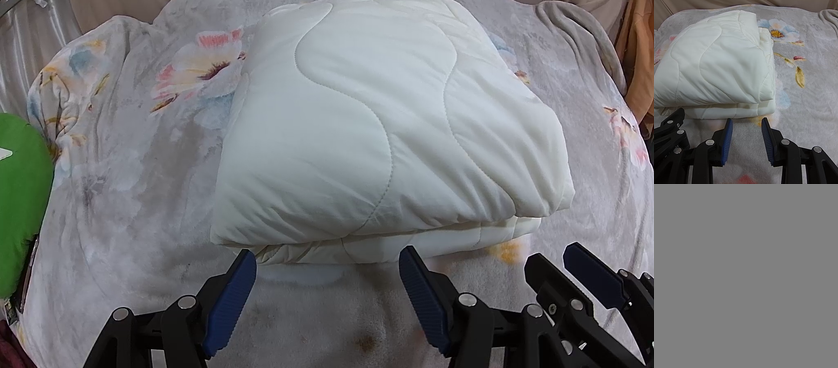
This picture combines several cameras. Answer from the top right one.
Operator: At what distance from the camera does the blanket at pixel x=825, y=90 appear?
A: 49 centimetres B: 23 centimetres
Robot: B: 23 centimetres
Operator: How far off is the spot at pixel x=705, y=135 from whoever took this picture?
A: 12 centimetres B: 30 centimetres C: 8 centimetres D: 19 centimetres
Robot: D: 19 centimetres
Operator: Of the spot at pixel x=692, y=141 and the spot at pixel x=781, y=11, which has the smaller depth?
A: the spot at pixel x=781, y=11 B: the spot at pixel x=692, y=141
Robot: B: the spot at pixel x=692, y=141
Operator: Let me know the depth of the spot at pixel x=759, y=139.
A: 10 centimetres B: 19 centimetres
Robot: B: 19 centimetres
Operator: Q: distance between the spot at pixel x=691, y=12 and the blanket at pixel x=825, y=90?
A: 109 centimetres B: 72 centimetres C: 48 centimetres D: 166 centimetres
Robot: B: 72 centimetres
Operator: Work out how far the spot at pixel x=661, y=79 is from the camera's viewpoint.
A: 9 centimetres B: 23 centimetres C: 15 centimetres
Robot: C: 15 centimetres
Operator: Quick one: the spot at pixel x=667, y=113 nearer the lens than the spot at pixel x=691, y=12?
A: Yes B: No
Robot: A: Yes
